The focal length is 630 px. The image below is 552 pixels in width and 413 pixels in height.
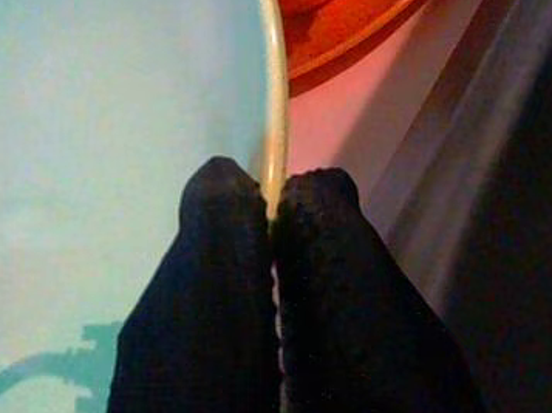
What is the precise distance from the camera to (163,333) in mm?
66

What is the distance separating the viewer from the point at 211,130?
139mm

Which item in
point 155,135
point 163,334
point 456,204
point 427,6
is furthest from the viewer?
point 427,6

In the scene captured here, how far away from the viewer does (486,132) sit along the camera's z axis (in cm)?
20.6

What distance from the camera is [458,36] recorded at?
0.797 ft

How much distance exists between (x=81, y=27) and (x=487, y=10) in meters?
0.153

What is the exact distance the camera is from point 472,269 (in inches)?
7.49

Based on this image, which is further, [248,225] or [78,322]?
[78,322]

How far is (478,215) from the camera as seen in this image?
7.73 inches

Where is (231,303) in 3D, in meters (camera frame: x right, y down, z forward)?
(-0.005, 0.010, 0.068)

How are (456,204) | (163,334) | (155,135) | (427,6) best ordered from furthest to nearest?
(427,6) → (456,204) → (155,135) → (163,334)

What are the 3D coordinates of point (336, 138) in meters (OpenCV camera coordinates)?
(0.024, -0.029, 0.258)

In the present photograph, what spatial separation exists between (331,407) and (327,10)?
28.7 centimetres

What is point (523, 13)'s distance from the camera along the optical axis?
22.5 centimetres

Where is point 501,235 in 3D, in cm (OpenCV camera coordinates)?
(6.9, 0.8, 19.7)

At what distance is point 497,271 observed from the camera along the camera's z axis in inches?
7.61

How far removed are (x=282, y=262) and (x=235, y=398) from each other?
2.8cm

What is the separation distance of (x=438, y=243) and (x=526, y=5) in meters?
0.100

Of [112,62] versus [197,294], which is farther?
[112,62]

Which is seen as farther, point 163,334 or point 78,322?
point 78,322

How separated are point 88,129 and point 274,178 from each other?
0.328 feet

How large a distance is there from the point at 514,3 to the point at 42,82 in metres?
0.173

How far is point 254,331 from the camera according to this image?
66mm
